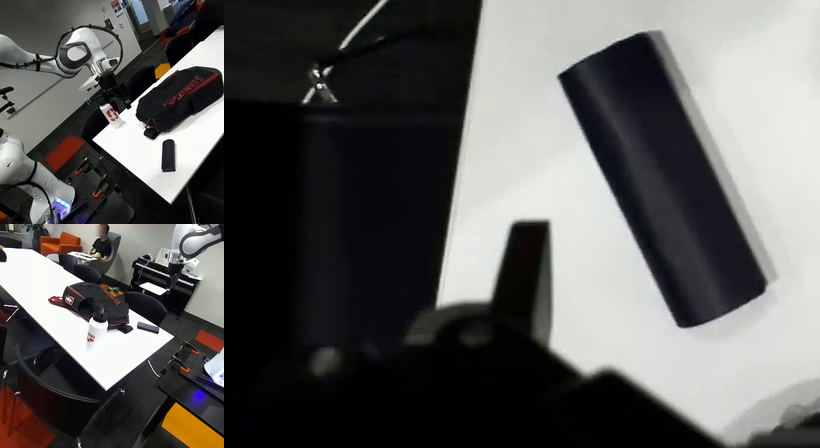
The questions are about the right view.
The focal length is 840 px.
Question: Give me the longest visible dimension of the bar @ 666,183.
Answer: The longest side of the bar @ 666,183 is approximately 167 mm.

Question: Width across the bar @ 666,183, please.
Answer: The bar @ 666,183 is approximately 64 mm in width.

